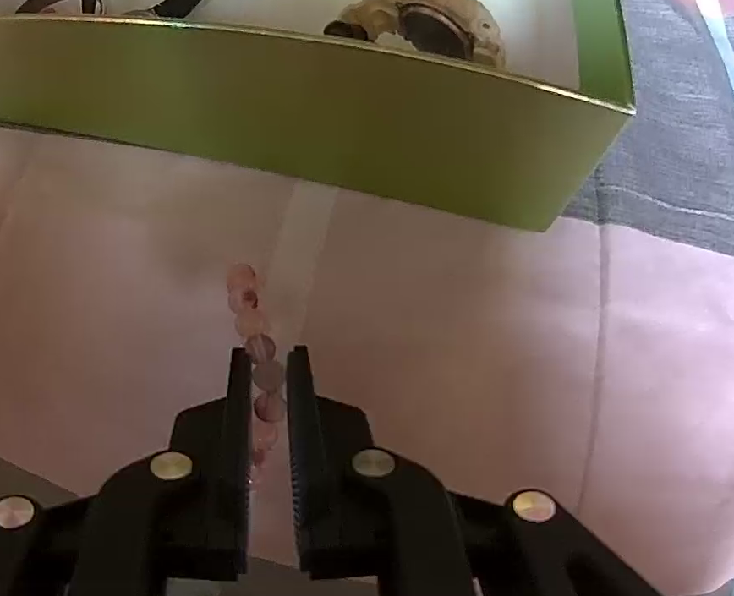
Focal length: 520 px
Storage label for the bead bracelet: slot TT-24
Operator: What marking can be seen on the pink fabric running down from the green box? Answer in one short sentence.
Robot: A paler stripe runs across the pink fabric.
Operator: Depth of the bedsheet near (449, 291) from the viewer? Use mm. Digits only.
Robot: 171
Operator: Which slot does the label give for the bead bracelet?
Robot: Slot TT-24
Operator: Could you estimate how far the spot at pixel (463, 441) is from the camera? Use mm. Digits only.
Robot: 157
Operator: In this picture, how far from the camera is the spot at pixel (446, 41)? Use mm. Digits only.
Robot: 170
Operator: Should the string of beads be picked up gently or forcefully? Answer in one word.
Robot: Gently
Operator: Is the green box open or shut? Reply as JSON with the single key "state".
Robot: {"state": "open"}
